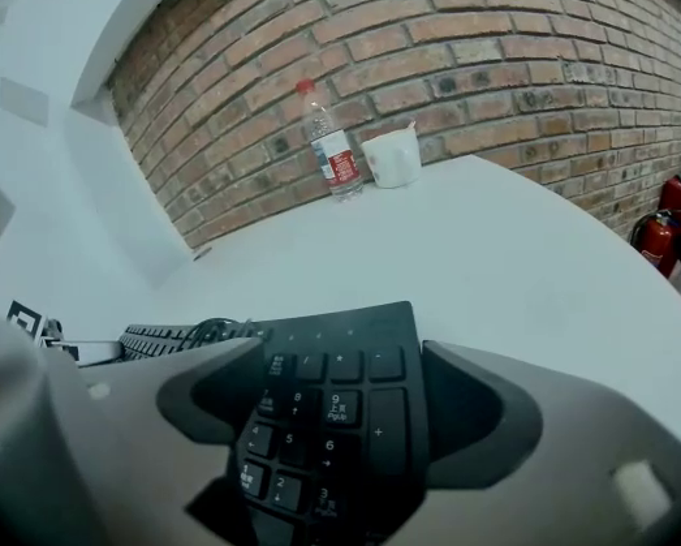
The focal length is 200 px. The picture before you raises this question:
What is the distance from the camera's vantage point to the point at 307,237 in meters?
0.296

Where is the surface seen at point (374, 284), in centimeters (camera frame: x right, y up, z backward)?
(2.9, -1.0, -17.1)

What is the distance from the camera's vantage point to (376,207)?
0.932ft

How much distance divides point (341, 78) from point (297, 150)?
174mm

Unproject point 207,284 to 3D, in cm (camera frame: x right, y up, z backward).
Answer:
(-23.5, -2.6, -31.3)

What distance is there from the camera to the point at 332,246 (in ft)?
0.810

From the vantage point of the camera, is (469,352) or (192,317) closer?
(469,352)

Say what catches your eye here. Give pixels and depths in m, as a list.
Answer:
- keyboard (340, 372): 0.094 m

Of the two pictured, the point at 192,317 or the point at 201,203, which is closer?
the point at 192,317

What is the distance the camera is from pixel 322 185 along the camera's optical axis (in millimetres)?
418

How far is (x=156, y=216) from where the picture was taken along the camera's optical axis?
49.8 centimetres

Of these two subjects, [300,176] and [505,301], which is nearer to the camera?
[505,301]

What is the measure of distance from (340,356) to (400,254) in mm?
120

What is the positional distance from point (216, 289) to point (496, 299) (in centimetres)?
34.2

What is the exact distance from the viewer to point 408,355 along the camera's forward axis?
0.301 ft

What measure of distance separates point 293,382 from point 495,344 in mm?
113

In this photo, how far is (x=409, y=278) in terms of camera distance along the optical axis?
0.160m

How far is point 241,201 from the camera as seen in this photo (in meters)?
0.467
